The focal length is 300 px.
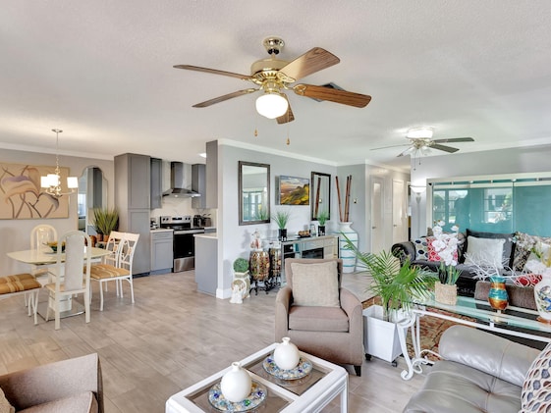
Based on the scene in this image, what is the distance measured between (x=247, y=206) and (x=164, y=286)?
2.08 m

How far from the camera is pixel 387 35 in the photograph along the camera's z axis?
1833mm

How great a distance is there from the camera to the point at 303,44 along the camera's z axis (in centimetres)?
193

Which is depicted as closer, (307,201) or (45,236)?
(45,236)

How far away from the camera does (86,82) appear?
2.50 m

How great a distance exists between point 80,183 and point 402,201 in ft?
26.1

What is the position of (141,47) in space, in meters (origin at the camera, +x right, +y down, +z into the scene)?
(-0.88, -1.04, 1.96)

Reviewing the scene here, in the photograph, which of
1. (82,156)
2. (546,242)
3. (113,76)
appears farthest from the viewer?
(82,156)

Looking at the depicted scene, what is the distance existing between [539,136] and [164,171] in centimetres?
695

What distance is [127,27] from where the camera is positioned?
175 cm

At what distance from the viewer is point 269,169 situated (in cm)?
546

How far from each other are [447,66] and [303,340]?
2438mm

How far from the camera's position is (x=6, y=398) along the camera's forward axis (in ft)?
4.57

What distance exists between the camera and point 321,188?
6.87m

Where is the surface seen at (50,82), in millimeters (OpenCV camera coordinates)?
(-1880, -1034, 2499)

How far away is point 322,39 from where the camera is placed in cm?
188

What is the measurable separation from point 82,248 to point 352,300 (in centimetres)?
312

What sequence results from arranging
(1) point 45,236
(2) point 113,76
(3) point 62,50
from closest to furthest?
(3) point 62,50 → (2) point 113,76 → (1) point 45,236

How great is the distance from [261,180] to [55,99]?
312cm

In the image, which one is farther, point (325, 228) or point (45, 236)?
point (325, 228)

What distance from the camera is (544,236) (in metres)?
4.58

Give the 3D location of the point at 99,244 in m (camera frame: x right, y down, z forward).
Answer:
(-3.39, 0.74, 5.76)

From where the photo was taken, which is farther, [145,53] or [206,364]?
[206,364]
